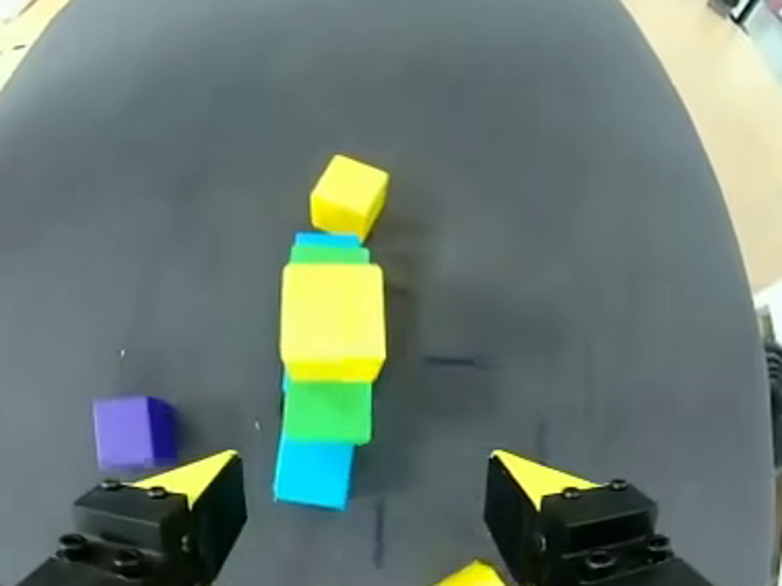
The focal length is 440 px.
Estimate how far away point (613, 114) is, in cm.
30.1
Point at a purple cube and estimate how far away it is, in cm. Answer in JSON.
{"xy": [135, 426], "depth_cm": 16.1}
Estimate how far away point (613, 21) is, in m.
0.370
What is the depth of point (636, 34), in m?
0.368
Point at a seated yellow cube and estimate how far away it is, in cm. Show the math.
Location: (333, 302)
Edge pixels: (281, 322), (384, 322)
Size in pixels = 384 - 281 = 103 px
Actual size ≈ 3.0 cm
Distance from the camera = focal length · actual size / size in pixels = 440 · 3.0 / 103 = 12.8 cm
